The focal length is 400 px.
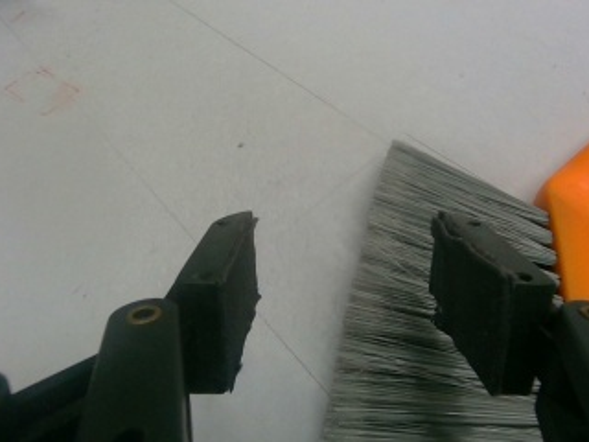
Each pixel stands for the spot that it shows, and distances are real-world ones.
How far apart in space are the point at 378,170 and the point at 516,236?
62 mm

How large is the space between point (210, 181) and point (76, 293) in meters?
0.070

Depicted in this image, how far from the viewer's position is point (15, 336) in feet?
0.497

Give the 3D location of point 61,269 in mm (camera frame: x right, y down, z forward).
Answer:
(-94, 20, 165)

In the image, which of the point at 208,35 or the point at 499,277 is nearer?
the point at 499,277

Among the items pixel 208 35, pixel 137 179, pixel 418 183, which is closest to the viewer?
pixel 418 183

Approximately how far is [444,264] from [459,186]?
81mm

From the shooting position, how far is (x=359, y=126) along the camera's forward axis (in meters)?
0.190

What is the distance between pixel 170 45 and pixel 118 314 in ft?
0.712

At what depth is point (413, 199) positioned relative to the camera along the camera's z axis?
16.1 centimetres

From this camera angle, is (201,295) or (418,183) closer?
(201,295)

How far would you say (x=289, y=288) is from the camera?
15.0 cm

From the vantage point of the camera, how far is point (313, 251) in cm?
15.7

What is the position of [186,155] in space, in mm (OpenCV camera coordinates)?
(-51, -31, 191)

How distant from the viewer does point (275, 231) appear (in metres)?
0.164

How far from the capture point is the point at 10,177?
0.642ft

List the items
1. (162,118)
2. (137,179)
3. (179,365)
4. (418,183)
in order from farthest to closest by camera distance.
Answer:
(162,118), (137,179), (418,183), (179,365)

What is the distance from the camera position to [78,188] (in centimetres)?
18.7

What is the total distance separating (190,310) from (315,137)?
133 millimetres

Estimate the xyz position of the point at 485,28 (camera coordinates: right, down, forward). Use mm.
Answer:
(107, -108, 219)

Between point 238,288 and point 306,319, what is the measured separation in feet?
0.221

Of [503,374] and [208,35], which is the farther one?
[208,35]

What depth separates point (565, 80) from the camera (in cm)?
19.0
